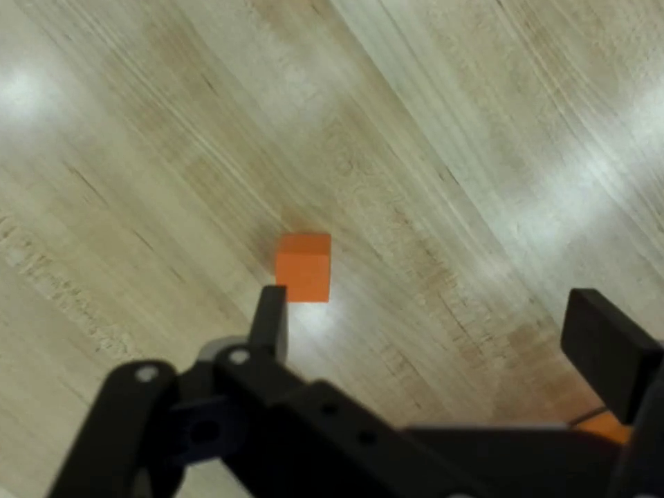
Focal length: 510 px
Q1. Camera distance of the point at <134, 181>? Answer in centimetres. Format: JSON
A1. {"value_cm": 25.1}

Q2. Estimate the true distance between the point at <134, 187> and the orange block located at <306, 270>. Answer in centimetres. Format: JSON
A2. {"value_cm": 9.6}

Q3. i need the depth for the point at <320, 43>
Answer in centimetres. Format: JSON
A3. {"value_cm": 22.5}

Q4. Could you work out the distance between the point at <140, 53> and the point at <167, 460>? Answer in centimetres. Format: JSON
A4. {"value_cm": 18.6}

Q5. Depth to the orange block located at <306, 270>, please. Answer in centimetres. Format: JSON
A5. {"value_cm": 23.8}

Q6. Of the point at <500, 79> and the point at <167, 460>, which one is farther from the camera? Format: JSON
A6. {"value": "point at <500, 79>"}

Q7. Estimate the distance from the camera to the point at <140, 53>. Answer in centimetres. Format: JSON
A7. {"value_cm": 22.8}

